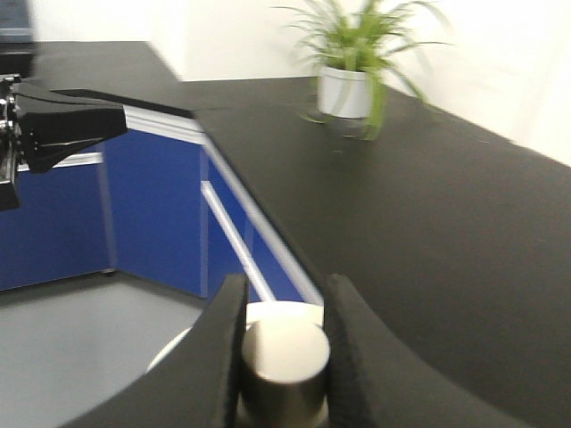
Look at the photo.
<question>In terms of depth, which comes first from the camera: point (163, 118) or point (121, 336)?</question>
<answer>Point (163, 118).</answer>
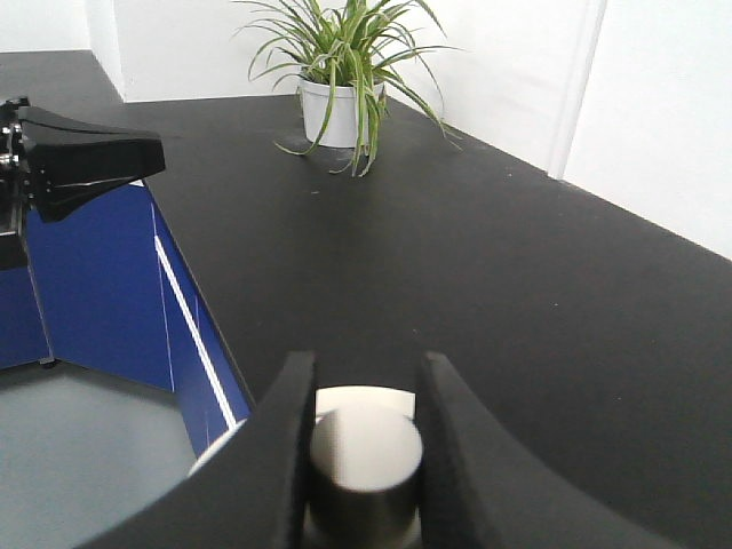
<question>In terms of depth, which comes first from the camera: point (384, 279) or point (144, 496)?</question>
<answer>Point (384, 279).</answer>
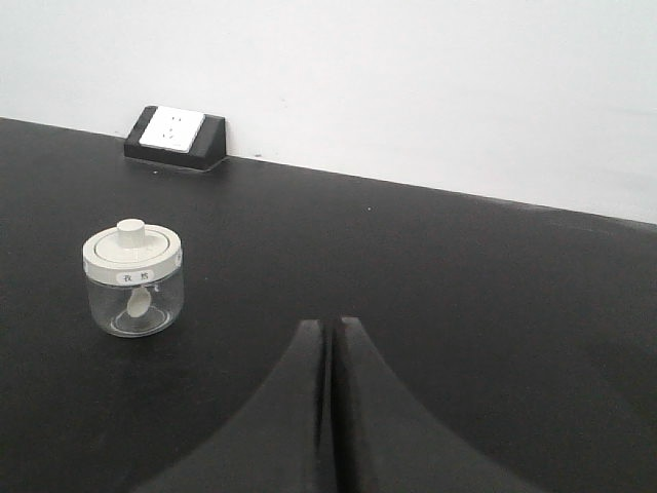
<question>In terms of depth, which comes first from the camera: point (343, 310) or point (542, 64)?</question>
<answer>Point (343, 310).</answer>
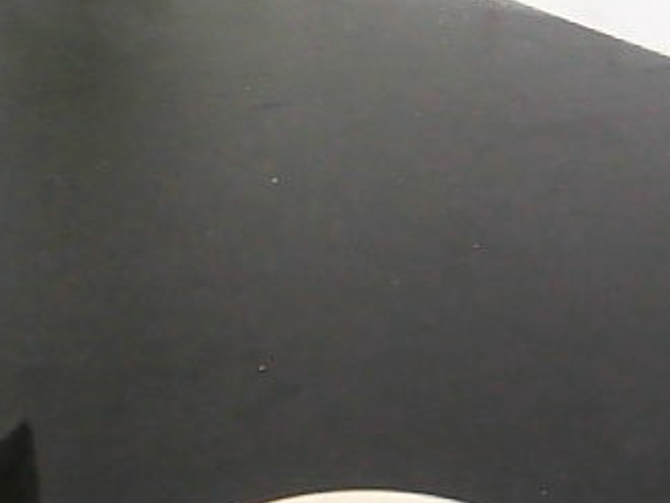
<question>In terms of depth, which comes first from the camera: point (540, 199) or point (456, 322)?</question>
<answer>Point (456, 322).</answer>
